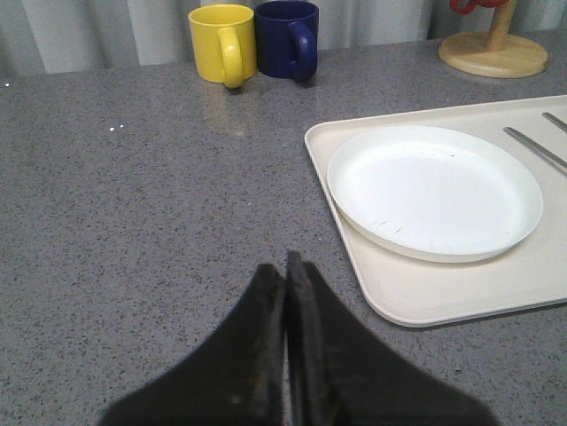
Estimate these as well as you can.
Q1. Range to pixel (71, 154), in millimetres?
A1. 479 mm

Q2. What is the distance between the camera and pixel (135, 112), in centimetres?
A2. 55.2 cm

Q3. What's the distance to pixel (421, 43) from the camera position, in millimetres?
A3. 708 mm

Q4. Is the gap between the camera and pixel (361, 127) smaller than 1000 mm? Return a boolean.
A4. true

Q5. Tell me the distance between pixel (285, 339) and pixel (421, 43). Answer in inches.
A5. 27.3 in

